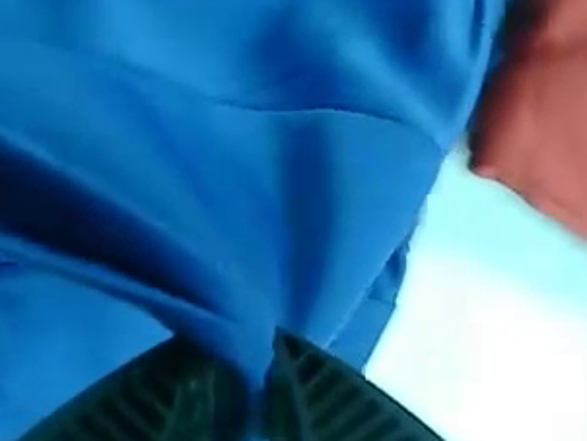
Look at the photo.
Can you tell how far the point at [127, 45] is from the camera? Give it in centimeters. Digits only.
21.0

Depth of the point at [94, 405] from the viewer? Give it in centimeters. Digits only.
11.2

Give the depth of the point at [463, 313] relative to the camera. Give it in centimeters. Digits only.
25.1

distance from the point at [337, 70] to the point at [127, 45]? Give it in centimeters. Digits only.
5.1

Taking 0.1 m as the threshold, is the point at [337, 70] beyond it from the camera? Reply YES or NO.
YES

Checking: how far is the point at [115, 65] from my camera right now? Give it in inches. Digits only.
8.2

